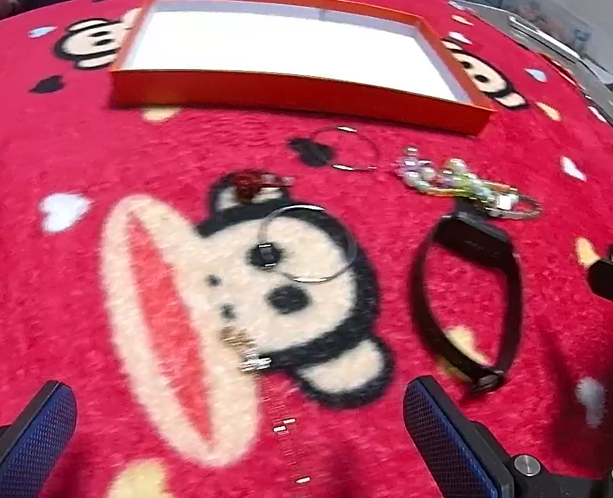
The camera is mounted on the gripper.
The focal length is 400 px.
please estimate depth for the empty orange tray at pixel (303, 90)
Roughly is fine.
Approximately 10 in.
please estimate depth for the red brooch at pixel (252, 184)
Roughly is fine.
Approximately 9 in.
please estimate depth for the surface at (378, 250)
Roughly is fine.
Approximately 8 in.
please estimate depth for the surface at (326, 390)
Roughly is fine.
Approximately 6 in.
please estimate depth for the surface at (405, 64)
Roughly is fine.
Approximately 14 in.
please estimate depth for the black wristband at pixel (465, 301)
Roughly is fine.
Approximately 8 in.
i need the depth for the surface at (562, 324)
Roughly is fine.
Approximately 8 in.
Which object, the surface at (10, 139) or the surface at (560, 232), has more distance to the camera?
The surface at (560, 232).
